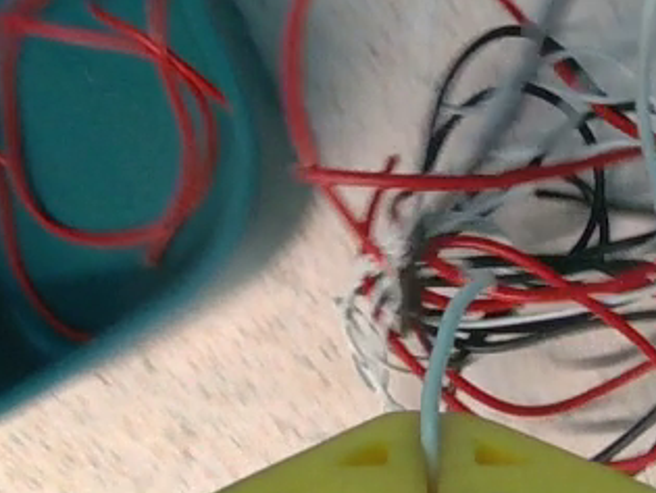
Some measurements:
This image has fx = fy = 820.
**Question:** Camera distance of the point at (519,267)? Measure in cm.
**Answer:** ~24.0 cm

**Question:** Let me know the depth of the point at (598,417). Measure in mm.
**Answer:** ~254 mm

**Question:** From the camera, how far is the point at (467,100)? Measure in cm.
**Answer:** ~27.3 cm

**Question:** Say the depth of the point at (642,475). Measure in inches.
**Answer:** ~9.8 in

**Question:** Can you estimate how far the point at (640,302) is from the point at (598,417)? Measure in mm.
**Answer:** ~39 mm

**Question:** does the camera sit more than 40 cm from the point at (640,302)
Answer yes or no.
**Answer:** no

